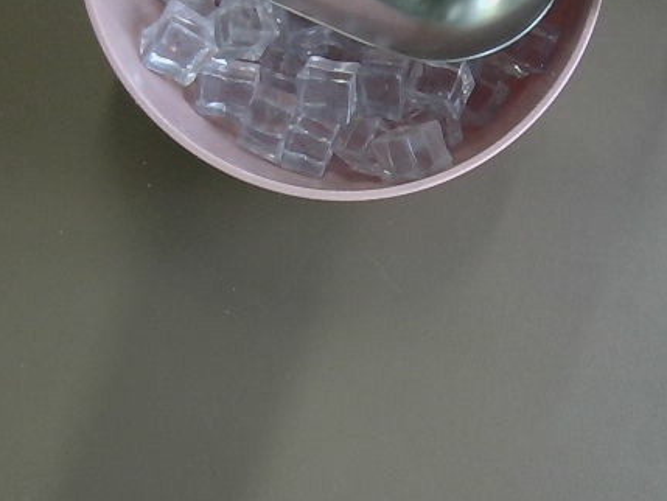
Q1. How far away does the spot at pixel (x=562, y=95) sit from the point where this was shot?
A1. 0.362 m.

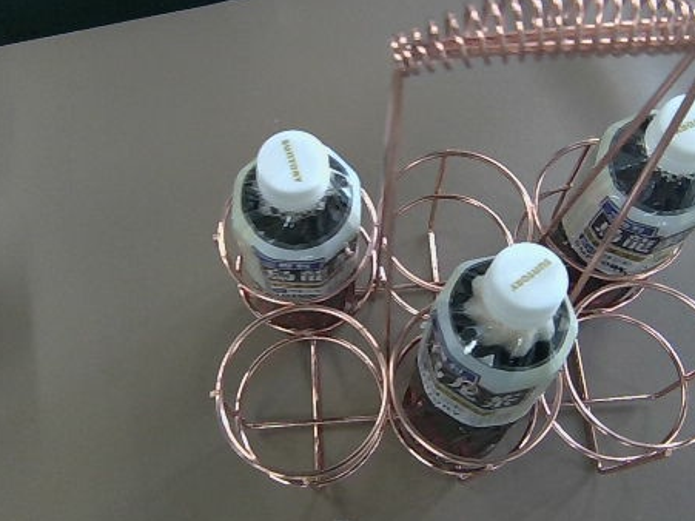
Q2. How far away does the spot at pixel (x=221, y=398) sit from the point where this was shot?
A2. 0.457 m.

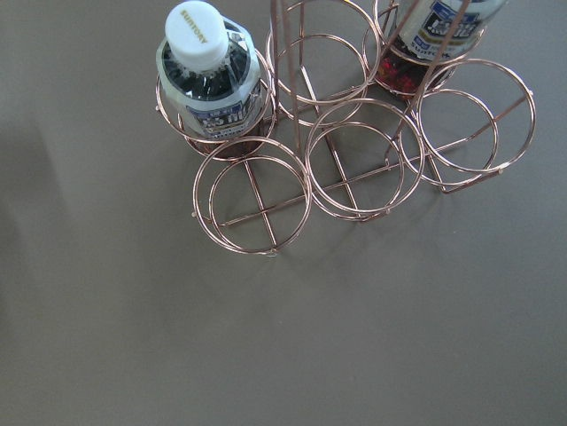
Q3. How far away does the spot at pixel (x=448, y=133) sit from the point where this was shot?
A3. 0.419 m.

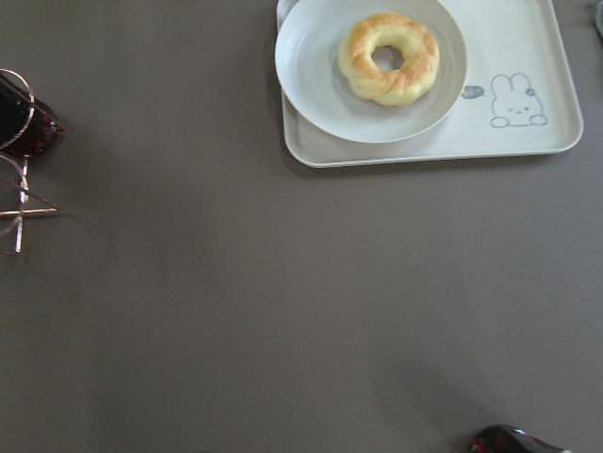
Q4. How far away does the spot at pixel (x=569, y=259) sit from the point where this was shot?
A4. 0.426 m.

